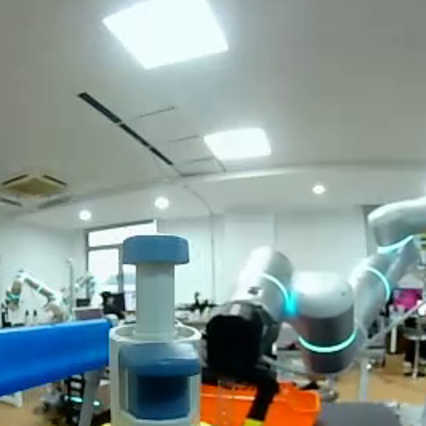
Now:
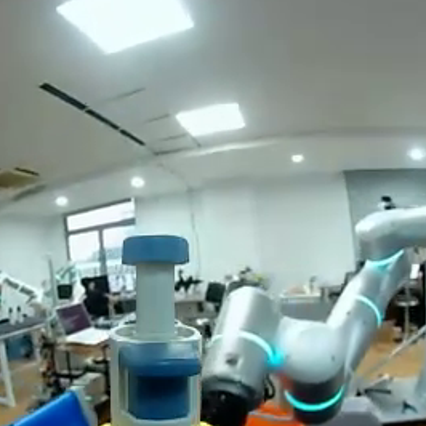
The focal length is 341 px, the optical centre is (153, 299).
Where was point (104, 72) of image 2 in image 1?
[140, 87]
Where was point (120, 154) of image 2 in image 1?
[148, 172]
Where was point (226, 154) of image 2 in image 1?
[250, 180]
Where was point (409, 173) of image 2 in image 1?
hidden
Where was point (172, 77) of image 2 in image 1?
[203, 98]
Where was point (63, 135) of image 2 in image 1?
[94, 147]
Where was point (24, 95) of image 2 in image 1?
[61, 103]
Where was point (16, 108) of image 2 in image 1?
[53, 114]
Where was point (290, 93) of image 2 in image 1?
[314, 122]
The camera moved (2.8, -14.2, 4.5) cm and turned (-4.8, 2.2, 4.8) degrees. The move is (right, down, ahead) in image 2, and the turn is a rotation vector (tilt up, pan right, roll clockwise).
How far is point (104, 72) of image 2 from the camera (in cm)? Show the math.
In image 1: (140, 87)
Lens distortion: too large to triangulate
Depth ≈ 202.3 cm
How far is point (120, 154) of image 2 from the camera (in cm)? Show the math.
In image 1: (148, 172)
Lens distortion: too large to triangulate
Depth ≈ 385.8 cm
